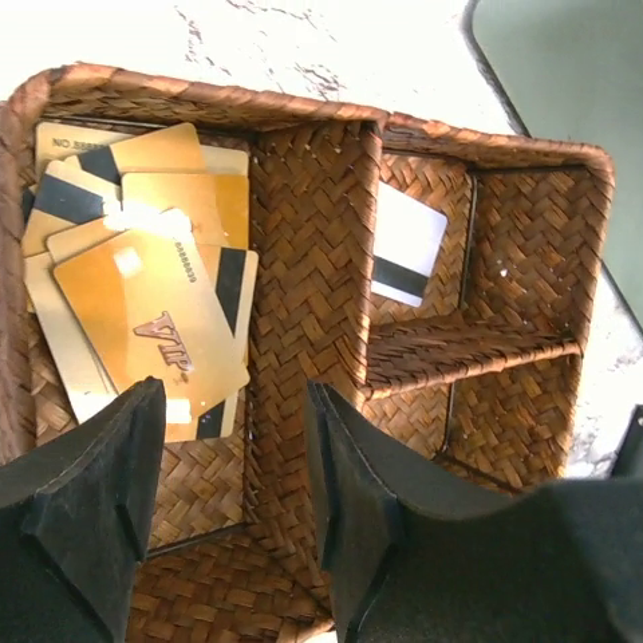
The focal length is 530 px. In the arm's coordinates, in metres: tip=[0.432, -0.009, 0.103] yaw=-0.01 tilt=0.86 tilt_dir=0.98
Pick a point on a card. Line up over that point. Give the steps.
Card: at (409, 228)
Spot straight below the gripper: (141, 347)
Gap right in the picture ≈ 0.152 m
Gap up in the picture ≈ 0.048 m
Picture right, in the arm's axes = (cos(yaw), sin(yaw)) = (cos(-0.01), sin(-0.01)) = (1.000, -0.010)
Picture up, in the arm's axes = (-sin(yaw), cos(yaw)) = (0.010, 1.000)
Move = gap right × picture right + gap up × picture up = 0.152 × (1.000, -0.010) + 0.048 × (0.010, 1.000) = (0.152, 0.046) m
Target = tip + move = (0.432, -0.009) + (0.152, 0.046) = (0.584, 0.037) m
Length of the move = √(0.152² + 0.046²) = 0.159 m
Lined up already (within 0.02 m)? 0.159 ≥ 0.02, so no
